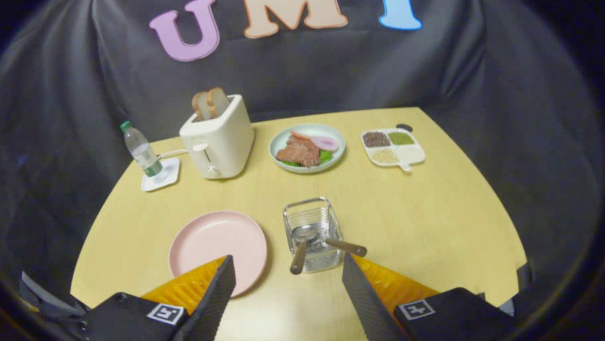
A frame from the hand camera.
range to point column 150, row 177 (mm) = 561
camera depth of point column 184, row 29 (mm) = 532
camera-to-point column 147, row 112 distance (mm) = 763
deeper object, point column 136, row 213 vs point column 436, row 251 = point column 136, row 213
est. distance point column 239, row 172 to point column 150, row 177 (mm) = 316
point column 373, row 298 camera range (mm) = 83
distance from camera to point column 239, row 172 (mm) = 542
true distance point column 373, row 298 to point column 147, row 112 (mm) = 1067
